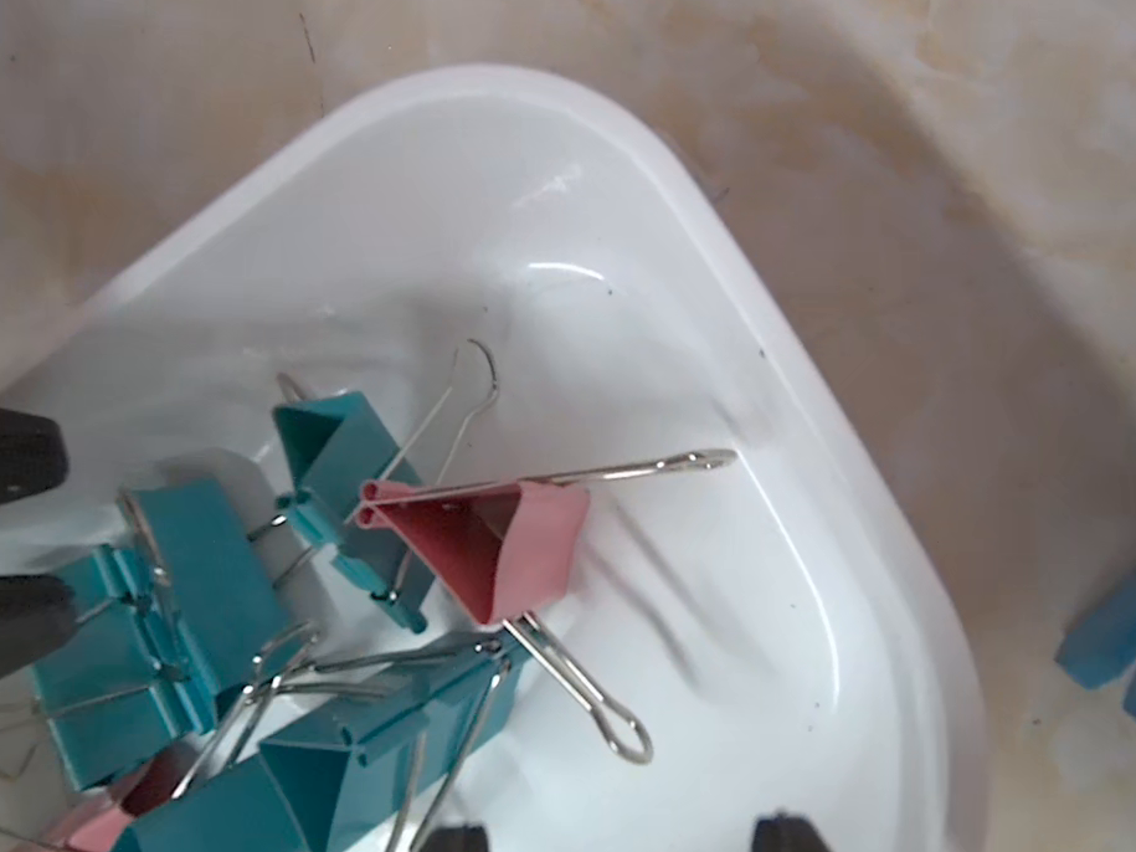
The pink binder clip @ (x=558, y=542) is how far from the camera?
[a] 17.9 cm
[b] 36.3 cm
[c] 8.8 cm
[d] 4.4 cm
[a] 17.9 cm
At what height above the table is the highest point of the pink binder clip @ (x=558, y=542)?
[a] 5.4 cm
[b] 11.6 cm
[a] 5.4 cm
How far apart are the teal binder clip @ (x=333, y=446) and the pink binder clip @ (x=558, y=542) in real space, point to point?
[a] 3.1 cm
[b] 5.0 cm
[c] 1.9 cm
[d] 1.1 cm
[b] 5.0 cm
